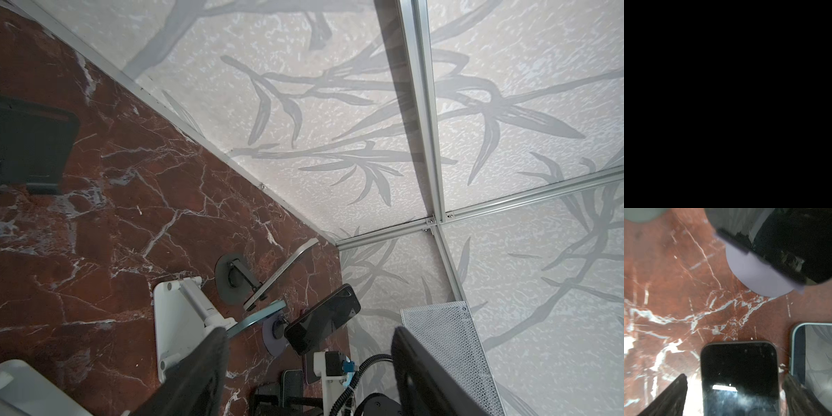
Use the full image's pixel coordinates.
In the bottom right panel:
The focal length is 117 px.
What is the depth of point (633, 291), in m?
0.12
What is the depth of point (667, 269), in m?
0.12
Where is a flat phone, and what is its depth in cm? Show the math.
Location: (739, 361)
Edge pixels: (701, 380), (778, 378)
Span in the image = √((778 - 701)² + (380 - 378)²) = 77 px
Actual span ≈ 7.1 cm
Depth = focal length · actual span / span in the image = 117 · 7.1 / 77 = 10.8 cm
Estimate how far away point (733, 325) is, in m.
0.12
